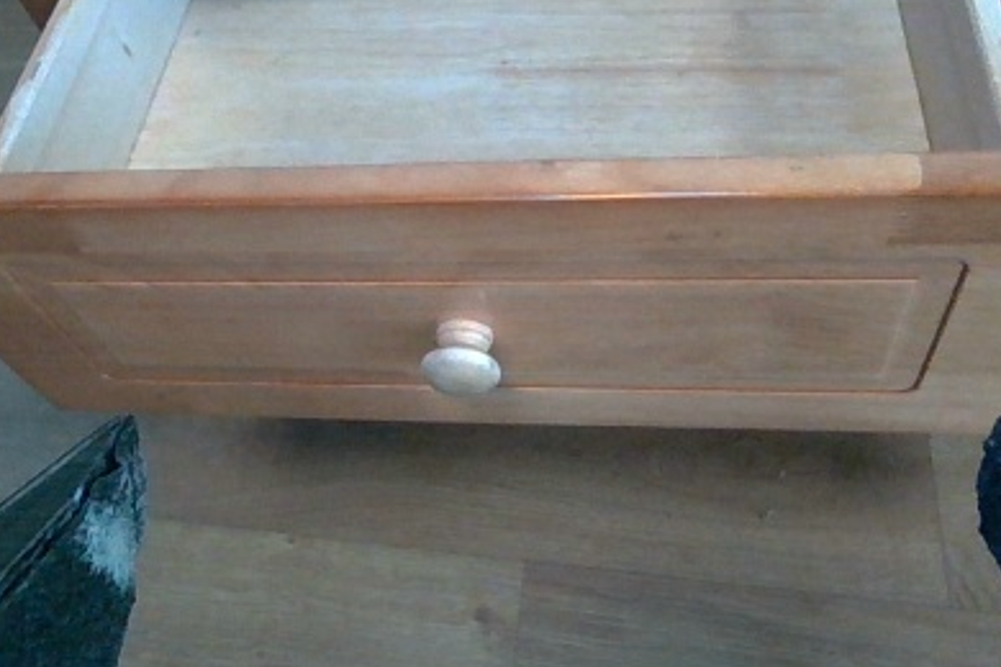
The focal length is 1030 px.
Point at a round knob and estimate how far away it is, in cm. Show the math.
Position in the image: (460, 368)
Endpoints: (460, 321), (460, 393)
Size in the image = 393 - 321 = 72 px
Actual size ≈ 2.3 cm
Distance from the camera = focal length · actual size / size in the image = 1030 · 2.3 / 72 = 32.9 cm
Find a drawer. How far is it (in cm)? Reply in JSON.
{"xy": [630, 121], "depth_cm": 41.7}
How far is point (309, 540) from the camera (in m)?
0.644
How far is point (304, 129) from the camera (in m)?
0.444
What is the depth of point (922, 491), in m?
0.598
